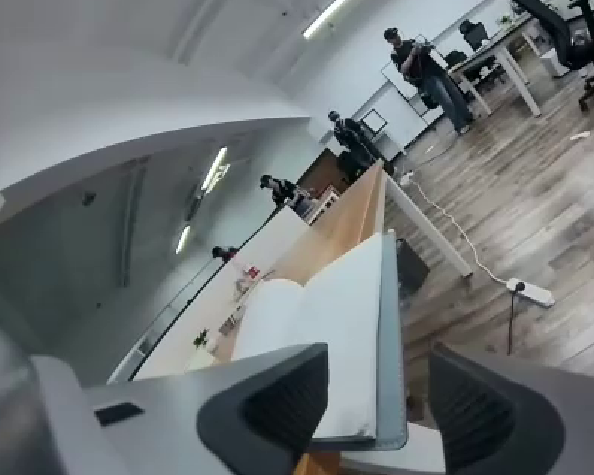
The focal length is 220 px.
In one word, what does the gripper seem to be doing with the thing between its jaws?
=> Grasping
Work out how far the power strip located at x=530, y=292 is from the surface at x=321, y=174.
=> 4.91 m.
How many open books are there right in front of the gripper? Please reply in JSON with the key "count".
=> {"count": 1}
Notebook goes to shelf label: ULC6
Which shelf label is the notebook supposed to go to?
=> The notebook should go to the shelf labelled ULC6.
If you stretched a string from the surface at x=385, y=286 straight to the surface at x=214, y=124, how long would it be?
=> 2.68 m.
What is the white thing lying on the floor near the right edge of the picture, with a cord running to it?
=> It is a white power strip with a black plug in it.
